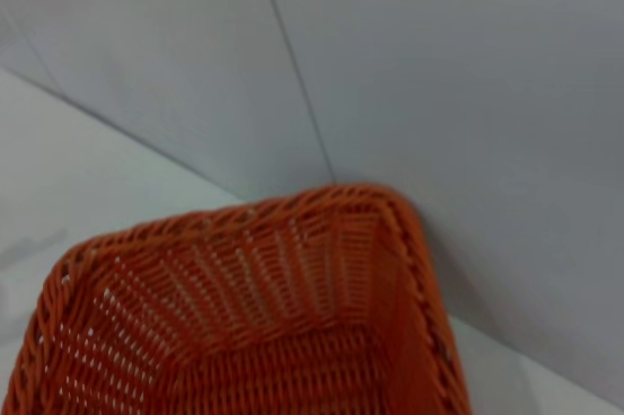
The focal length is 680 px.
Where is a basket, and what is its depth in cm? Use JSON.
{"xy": [256, 353], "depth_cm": 45.6}
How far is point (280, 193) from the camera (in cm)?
49.2
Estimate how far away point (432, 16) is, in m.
0.258
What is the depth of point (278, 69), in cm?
36.5
